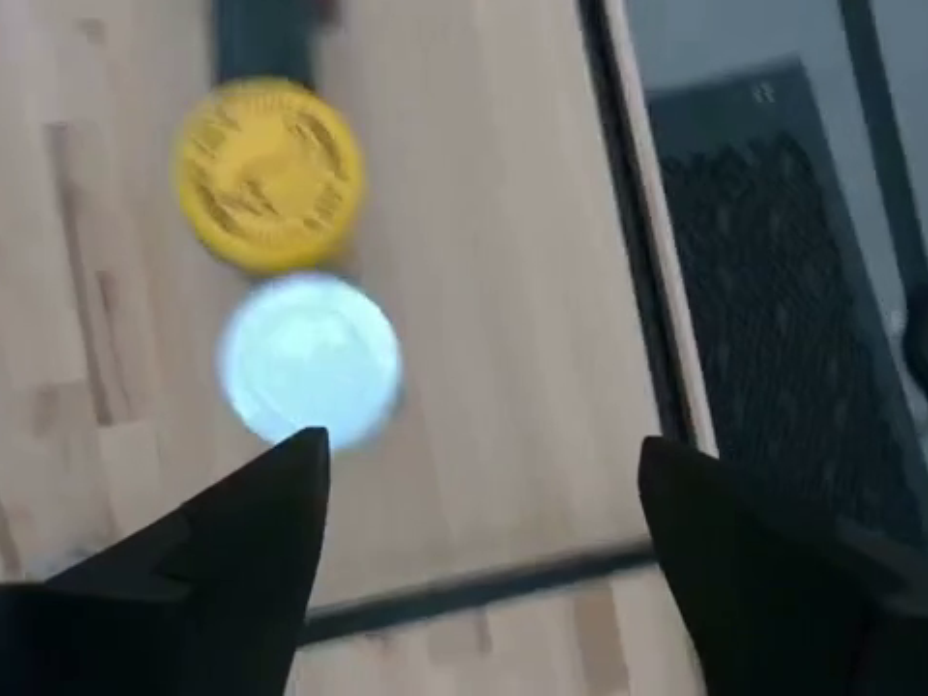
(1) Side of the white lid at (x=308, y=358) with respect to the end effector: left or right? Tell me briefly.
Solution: Confirmed: left.
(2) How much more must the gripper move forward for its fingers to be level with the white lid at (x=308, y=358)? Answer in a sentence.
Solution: I'd say 2.1 inches.
